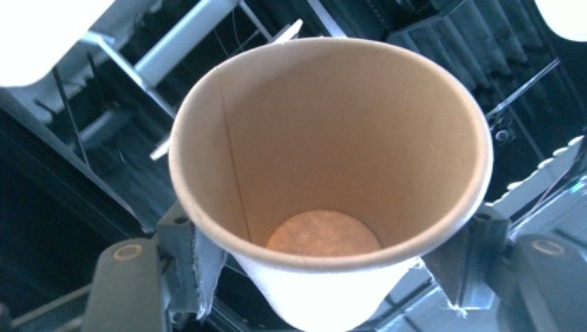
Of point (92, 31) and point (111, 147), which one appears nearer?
point (92, 31)

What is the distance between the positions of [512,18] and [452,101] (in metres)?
2.325

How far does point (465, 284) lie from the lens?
2.91 inches

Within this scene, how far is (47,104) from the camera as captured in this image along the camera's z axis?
1776 mm

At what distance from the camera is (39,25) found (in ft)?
1.047

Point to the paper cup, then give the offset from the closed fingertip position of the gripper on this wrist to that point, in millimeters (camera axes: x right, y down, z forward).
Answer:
(326, 187), offset (8, 5, 42)

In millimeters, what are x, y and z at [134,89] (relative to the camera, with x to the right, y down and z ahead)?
(-1018, -494, 1931)

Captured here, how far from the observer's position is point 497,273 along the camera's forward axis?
0.070 m

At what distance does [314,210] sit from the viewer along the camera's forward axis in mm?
164

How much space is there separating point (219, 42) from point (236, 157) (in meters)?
2.007

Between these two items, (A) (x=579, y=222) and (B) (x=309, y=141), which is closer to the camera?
(B) (x=309, y=141)

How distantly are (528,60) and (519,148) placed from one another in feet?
1.947

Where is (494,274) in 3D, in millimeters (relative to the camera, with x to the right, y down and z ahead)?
(48, 26, 71)

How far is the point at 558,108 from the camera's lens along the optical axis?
2002 mm

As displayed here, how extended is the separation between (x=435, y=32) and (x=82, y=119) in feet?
7.426

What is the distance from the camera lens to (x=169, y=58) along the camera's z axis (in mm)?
1831

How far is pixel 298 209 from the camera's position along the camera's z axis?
162 millimetres
